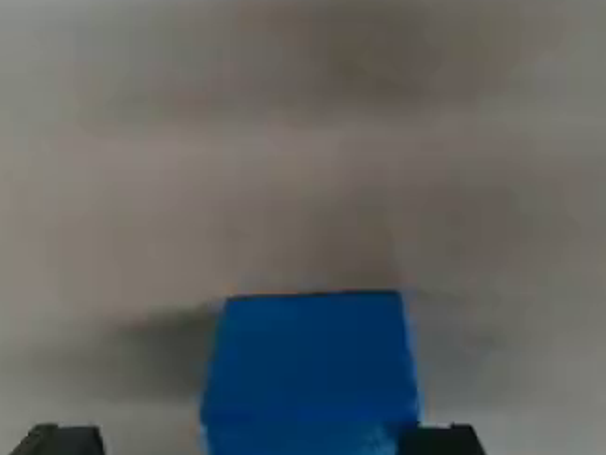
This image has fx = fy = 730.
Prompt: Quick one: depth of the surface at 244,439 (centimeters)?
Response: 16.0 cm

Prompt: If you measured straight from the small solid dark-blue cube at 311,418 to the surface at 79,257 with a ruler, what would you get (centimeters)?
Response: 8.3 cm

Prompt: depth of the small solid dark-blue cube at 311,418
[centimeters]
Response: 15.7 cm

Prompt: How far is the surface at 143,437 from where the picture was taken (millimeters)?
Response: 227 mm

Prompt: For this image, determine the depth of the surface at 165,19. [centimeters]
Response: 17.0 cm

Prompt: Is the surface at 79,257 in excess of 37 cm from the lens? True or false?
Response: false

